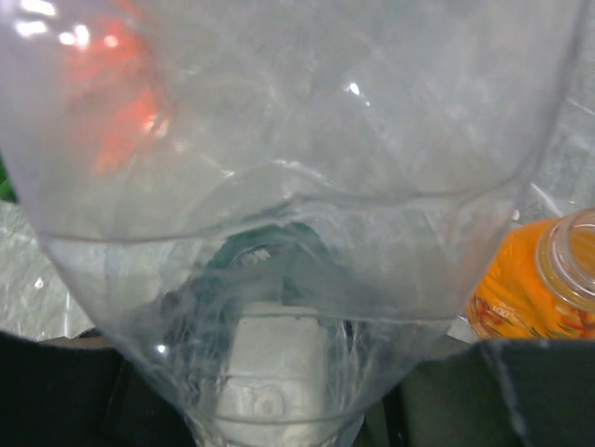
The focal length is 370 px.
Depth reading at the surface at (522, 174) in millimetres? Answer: 300 mm.
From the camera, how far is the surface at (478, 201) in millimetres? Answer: 296 mm.
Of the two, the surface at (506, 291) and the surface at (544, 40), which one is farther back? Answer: The surface at (544, 40).
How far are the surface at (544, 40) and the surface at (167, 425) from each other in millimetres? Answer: 426 mm.
